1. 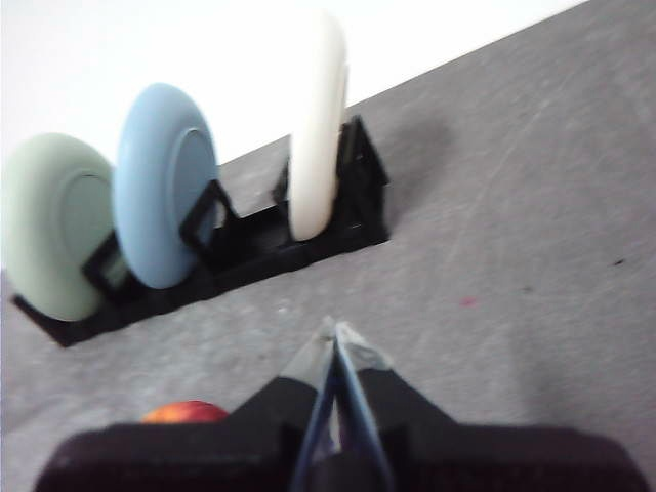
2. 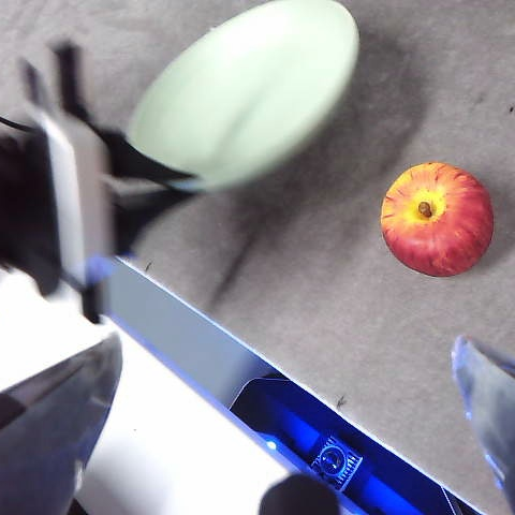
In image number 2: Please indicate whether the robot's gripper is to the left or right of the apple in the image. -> left
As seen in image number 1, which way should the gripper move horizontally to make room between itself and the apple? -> right
